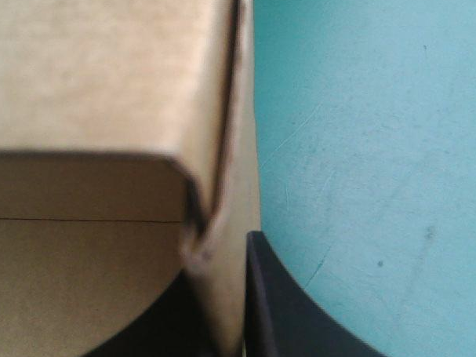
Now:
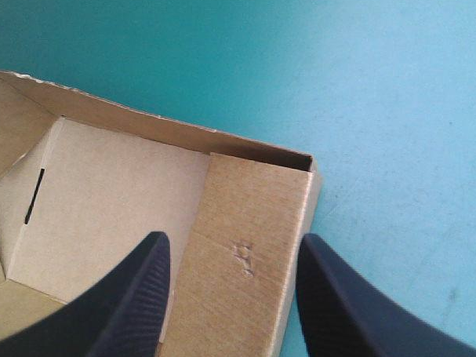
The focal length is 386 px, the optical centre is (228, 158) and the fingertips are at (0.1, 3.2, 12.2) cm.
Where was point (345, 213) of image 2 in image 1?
[302, 141]
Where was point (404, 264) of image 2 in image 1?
[369, 196]
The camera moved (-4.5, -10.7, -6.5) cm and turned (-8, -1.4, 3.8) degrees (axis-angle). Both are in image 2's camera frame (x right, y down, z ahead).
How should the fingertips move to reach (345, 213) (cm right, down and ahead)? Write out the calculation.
Same point in image 1: (302, 141)
Lens distortion: small
With the camera's turn undone = (302, 141) rotated by (8, 1.4, -3.8) degrees = (310, 81)
Parallax in y = 81 − 213 = -132 px
Pixels from centre = 81 − 158 = -77 px
Depth = (focal length × move down − pixels from centre × move ahead) ÷ parallax = (386 × (-10.7) − (-77) × (-6.5)) ÷ (-132) = (-4130.2 − 500.5) ÷ (-132) = -4630.7 ÷ (-132) = 35.1 cm
Right of the camera = (x − centre x) × depth ÷ focal length = (345 − 228) × 35.1 ÷ 386 = 10.6 cm
Down from the camera = (y − centre y) × depth ÷ focal length = (213 − 158) × 35.1 ÷ 386 = 5.0 cm
Offset = (right, down, depth) − fingertips = (10.6, 5.0, 35.1) − (0.1, 3.2, 12.2) = (10.5, 1.8, 22.9) cm
Between the fingers? no
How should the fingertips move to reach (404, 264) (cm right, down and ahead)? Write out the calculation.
Same point in image 1: (369, 196)
Lens distortion: small
With the camera's turn undone = (369, 196) rotated by (8, 1.4, -3.8) degrees = (380, 132)
Parallax in y = 132 − 264 = -132 px
Pixels from centre = 132 − 158 = -26 px
Depth = (focal length × move down − pixels from centre × move ahead) ÷ parallax = (386 × (-10.7) − (-26) × (-6.5)) ÷ (-132) = (-4130.2 − 169) ÷ (-132) = -4299.2 ÷ (-132) = 32.6 cm
Right of the camera ≈ 14.6 cm
Down from the camera ≈ 8.8 cm
Offset = (right, down, depth) − fingertips = (14.6, 8.8, 32.6) − (0.1, 3.2, 12.2) = (14.5, 5.6, 20.4) cm
Between the fingers? no
